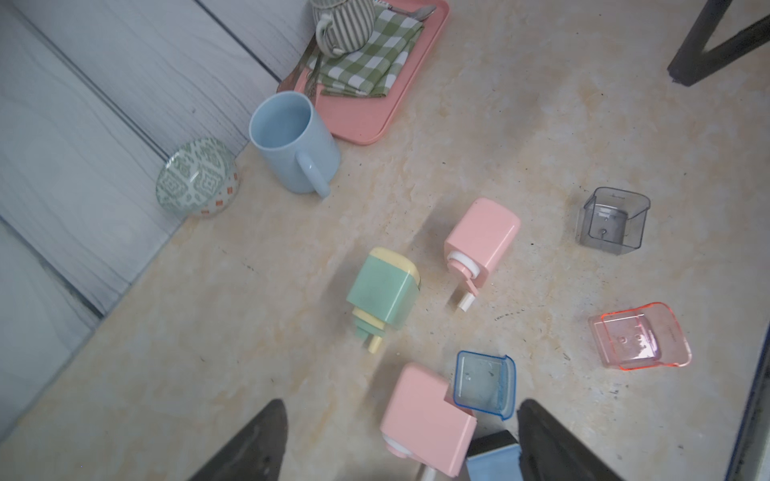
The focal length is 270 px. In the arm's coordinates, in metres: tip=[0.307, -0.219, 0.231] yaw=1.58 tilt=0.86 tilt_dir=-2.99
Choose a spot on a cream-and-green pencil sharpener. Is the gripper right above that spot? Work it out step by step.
Cream-and-green pencil sharpener: at (386, 286)
Spot straight below the gripper: (424, 385)
Offset right in the picture ≈ -0.030 m
Offset up in the picture ≈ 0.080 m
Picture right, in the arm's axes = (cos(yaw), sin(yaw)) = (cos(1.58), sin(1.58)) = (-0.009, 1.000)
Picture up, in the arm's axes = (-sin(yaw), cos(yaw)) = (-1.000, -0.009)
Move = offset right × picture right + offset up × picture up = -0.030 × (-0.009, 1.000) + 0.080 × (-1.000, -0.009) = (-0.080, -0.031) m
New position = tip + move = (0.307, -0.219) + (-0.080, -0.031) = (0.227, -0.250) m
Distance to move = √((-0.080)² + (-0.031)²) = 0.086 m
Lined up (within 0.02 m)? 0.086 ≥ 0.02, so no
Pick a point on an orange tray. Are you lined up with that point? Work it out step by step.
Orange tray: at (357, 119)
Spot straight below the gripper: (424, 385)
Offset right in the picture ≈ -0.091 m
Offset up in the picture ≈ 0.354 m
Picture right, in the arm's axes = (cos(yaw), sin(yaw)) = (cos(1.58), sin(1.58)) = (-0.009, 1.000)
Picture up, in the arm's axes = (-sin(yaw), cos(yaw)) = (-1.000, -0.009)
Move = offset right × picture right + offset up × picture up = -0.091 × (-0.009, 1.000) + 0.354 × (-1.000, -0.009) = (-0.353, -0.094) m
New position = tip + move = (0.307, -0.219) + (-0.353, -0.094) = (-0.046, -0.313) m
Distance to move = √((-0.353)² + (-0.094)²) = 0.365 m
Lined up (within 0.02 m)? 0.365 ≥ 0.02, so no
